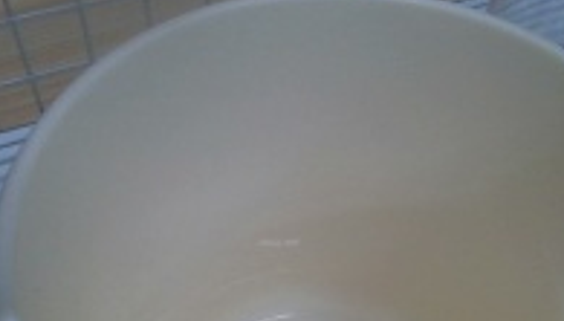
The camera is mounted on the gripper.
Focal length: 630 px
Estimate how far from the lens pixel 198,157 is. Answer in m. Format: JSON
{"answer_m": 0.102}

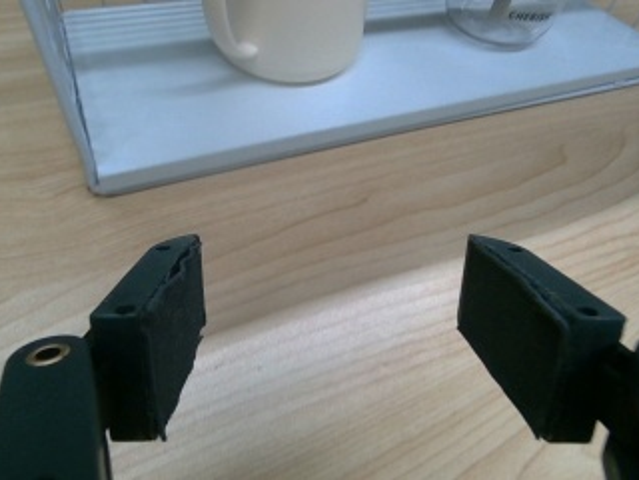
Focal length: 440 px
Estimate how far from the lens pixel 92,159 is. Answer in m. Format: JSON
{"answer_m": 0.178}

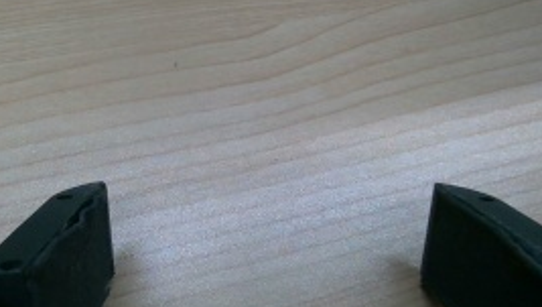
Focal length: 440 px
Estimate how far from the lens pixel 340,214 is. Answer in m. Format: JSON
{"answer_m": 0.115}

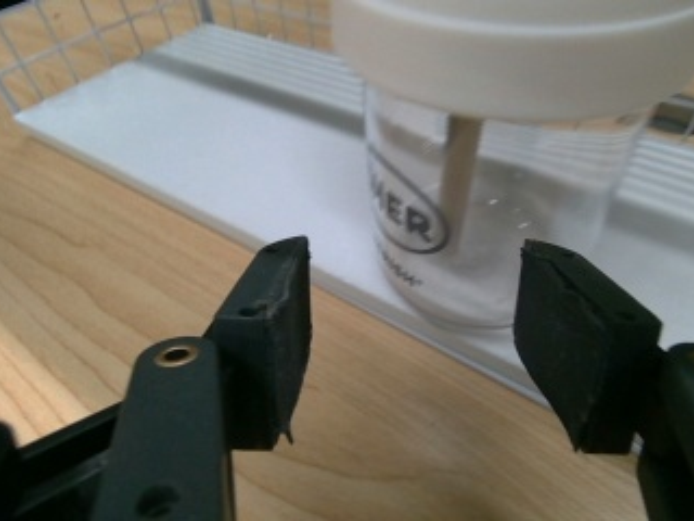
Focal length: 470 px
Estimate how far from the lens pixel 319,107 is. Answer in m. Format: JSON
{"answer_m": 0.264}

